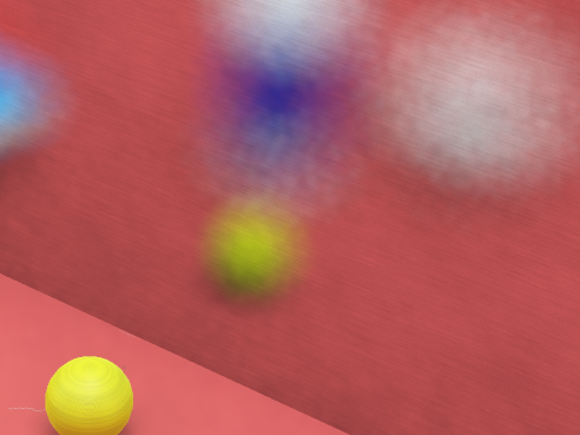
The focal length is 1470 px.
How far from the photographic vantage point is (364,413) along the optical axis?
682 mm

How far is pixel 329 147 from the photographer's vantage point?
0.621m

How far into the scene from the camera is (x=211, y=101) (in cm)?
64.2

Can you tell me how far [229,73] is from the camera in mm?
629

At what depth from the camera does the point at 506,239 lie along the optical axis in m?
0.596

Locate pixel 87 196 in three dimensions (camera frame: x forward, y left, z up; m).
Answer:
(0.710, 0.098, 0.010)

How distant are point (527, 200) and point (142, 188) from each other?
0.635 feet

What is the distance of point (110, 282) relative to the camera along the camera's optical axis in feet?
2.395

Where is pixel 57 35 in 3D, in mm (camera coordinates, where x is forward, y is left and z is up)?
(671, 107, 83)

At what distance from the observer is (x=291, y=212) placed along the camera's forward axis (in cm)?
64.8

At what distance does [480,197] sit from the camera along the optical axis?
59.3 centimetres

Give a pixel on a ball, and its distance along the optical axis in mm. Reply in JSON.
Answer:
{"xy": [89, 400], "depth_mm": 647}
